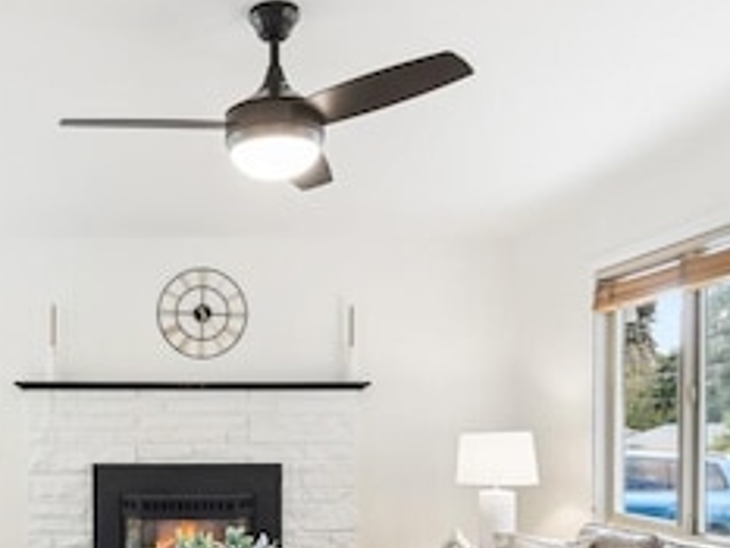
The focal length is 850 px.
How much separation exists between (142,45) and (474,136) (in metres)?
1.46

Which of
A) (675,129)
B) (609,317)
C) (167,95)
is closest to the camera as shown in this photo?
(167,95)

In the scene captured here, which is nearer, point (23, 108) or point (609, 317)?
point (23, 108)

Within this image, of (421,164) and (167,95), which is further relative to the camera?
(421,164)

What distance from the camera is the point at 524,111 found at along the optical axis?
3367mm

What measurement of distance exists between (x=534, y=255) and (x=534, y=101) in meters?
2.10

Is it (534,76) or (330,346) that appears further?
(330,346)

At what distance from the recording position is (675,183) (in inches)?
160

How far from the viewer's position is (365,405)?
5095mm

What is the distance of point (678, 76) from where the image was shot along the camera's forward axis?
3161 millimetres

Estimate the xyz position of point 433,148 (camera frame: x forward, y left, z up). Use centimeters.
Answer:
(371, -23, 47)

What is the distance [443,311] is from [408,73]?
3126mm

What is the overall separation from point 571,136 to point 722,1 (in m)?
1.03

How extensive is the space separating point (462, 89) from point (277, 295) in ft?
7.39

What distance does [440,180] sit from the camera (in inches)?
163

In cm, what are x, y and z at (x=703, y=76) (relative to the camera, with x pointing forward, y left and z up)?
(318, -102, 58)

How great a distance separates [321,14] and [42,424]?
3.02 metres

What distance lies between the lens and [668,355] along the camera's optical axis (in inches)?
168

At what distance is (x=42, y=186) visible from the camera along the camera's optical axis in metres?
3.84

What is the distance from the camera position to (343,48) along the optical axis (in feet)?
8.93

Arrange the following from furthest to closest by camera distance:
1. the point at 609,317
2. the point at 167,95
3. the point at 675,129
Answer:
the point at 609,317 > the point at 675,129 > the point at 167,95

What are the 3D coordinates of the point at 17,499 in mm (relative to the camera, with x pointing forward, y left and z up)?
(4464, 1984, -1278)

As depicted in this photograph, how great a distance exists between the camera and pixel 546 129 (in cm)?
358
